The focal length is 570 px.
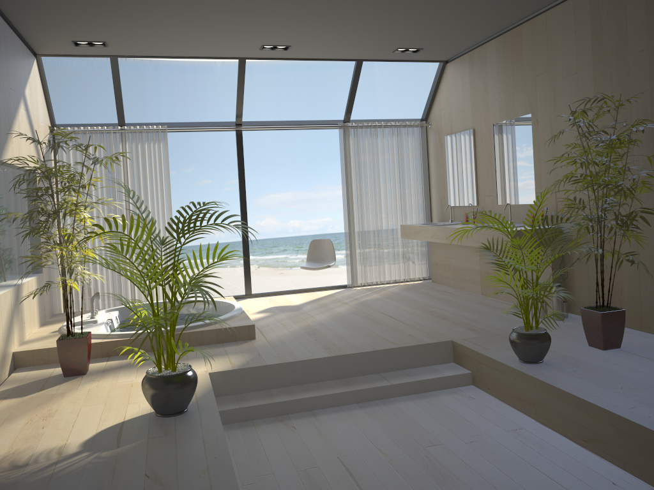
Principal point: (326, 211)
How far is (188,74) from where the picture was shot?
16.7 m

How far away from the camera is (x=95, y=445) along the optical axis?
273cm

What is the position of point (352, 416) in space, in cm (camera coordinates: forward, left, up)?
(359, -16, -131)

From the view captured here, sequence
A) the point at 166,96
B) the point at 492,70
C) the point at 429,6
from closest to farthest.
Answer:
the point at 429,6 < the point at 492,70 < the point at 166,96

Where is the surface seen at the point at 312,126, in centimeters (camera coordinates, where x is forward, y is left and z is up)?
(698, 18, 105)

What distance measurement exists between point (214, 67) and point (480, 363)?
1471 centimetres

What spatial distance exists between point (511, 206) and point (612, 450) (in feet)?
10.8

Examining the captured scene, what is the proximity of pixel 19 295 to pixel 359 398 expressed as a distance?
9.25ft

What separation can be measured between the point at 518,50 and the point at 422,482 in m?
4.26

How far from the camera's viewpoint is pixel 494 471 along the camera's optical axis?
9.13 ft

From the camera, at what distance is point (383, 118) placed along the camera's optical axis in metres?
17.4

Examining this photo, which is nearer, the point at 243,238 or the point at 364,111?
the point at 243,238

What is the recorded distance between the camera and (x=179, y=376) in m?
3.03

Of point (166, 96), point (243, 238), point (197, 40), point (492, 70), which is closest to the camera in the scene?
point (197, 40)

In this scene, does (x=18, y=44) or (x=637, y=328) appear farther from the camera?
(x=18, y=44)

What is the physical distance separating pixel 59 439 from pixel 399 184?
207 inches

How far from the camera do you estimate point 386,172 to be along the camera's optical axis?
7.29 metres

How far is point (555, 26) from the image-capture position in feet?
16.4

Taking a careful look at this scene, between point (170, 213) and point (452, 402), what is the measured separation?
403 cm

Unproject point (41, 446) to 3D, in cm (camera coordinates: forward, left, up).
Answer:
(274, 138, -114)

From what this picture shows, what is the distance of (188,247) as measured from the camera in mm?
16674

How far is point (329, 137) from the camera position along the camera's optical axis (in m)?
17.4

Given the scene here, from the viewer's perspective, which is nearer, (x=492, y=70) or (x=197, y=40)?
(x=197, y=40)
